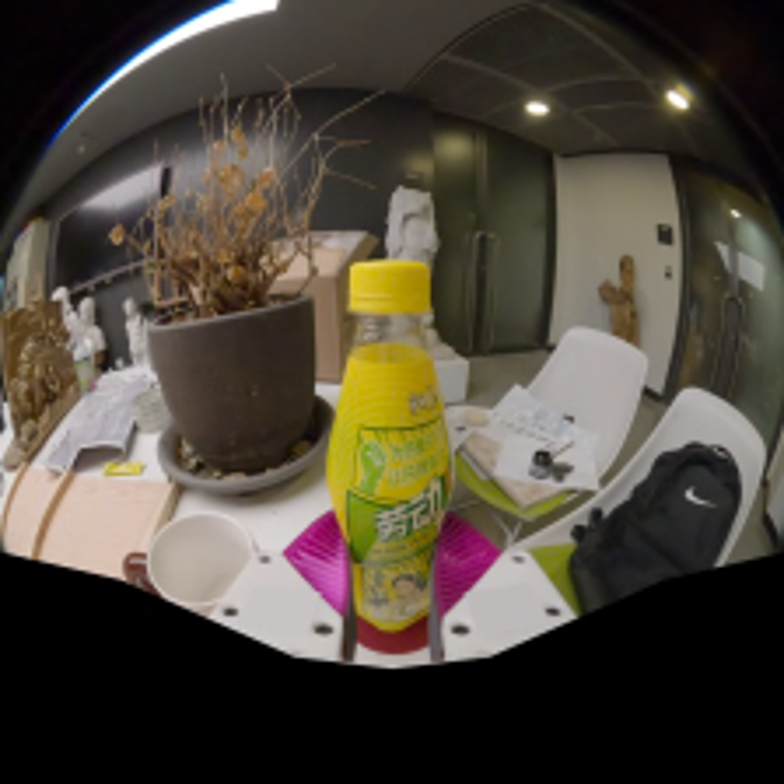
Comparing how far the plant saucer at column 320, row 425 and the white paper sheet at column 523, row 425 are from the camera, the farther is the white paper sheet.
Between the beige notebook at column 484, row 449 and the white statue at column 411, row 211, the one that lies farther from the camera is the white statue.
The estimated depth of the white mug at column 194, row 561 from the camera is 16.9 cm.
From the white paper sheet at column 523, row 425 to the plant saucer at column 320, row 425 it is 76.4 cm.
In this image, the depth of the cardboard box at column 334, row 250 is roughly 57.1 cm.
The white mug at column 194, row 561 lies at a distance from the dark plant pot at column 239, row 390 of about 17.8 cm.
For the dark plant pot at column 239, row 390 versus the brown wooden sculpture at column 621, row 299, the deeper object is the brown wooden sculpture.
